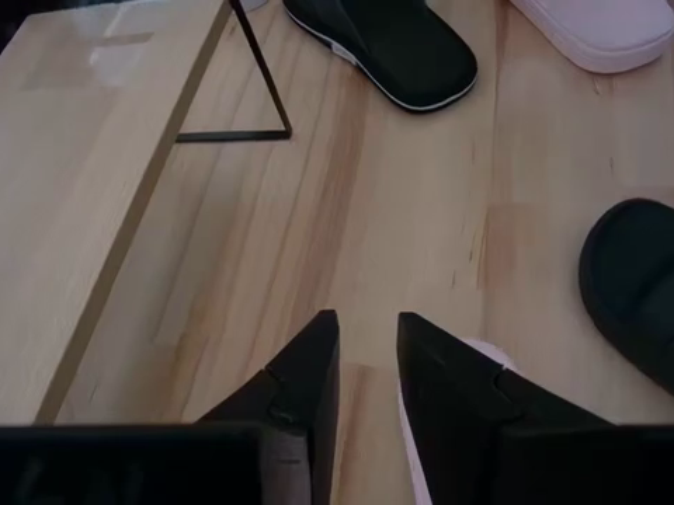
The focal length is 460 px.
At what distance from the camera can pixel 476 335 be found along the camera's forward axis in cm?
31.3

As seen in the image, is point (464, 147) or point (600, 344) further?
point (464, 147)

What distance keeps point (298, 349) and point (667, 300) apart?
0.25 m

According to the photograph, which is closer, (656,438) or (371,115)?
(656,438)

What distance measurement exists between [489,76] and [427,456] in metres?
0.41

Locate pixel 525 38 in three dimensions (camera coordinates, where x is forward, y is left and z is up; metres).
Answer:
(0.432, -0.178, 0.202)

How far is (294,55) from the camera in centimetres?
50.1

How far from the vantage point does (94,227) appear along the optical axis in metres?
0.24

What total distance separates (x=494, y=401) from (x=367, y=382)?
0.855ft

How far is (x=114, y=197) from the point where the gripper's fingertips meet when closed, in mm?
199

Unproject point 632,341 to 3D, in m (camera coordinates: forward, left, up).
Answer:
(0.267, -0.173, -0.052)

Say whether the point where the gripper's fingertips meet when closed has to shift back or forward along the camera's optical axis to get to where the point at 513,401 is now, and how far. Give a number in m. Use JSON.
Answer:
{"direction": "back", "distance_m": 0.046}

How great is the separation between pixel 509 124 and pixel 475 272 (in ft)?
0.47

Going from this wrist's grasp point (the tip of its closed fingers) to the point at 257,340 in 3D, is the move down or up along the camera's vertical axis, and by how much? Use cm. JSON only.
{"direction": "down", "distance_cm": 4.8}

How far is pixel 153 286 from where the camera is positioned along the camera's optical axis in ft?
1.30

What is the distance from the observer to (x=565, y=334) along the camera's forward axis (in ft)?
0.98

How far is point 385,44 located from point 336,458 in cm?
36.6

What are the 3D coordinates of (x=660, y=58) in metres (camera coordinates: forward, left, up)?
(0.386, -0.271, 0.163)

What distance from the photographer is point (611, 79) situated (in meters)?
0.39

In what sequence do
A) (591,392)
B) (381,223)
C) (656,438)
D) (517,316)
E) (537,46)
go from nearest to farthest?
(656,438) → (591,392) → (517,316) → (381,223) → (537,46)

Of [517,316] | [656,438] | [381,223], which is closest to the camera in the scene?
[656,438]

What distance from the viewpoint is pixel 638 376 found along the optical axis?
0.913 ft

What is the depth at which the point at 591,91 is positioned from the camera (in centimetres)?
38.6

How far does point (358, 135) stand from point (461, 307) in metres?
0.19

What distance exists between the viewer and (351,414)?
1.008ft

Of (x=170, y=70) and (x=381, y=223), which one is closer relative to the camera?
(x=170, y=70)

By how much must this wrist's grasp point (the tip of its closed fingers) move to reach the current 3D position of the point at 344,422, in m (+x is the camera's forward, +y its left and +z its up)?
(0.196, 0.002, -0.095)
